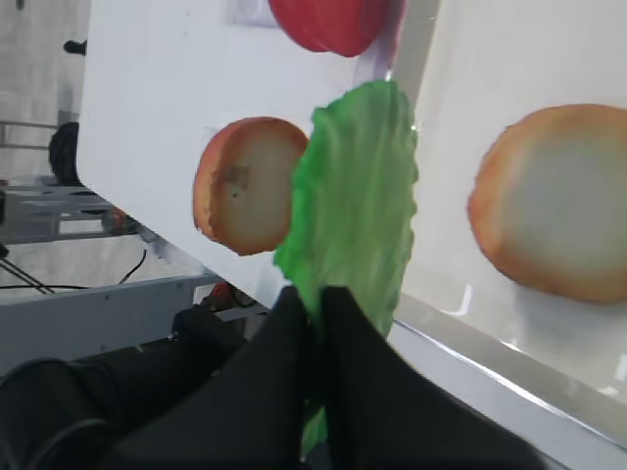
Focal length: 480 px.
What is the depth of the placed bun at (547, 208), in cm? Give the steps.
Actual size ≈ 9.0 cm
Edges: (547, 109), (547, 292)
Size in pixels = 292 - 109 = 183 px
Distance from the camera = focal length × actual size / size in pixels = 480 × 9.0 / 183 = 23.6 cm
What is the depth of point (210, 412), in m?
0.066
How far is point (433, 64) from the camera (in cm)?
29.6
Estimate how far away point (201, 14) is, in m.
0.445
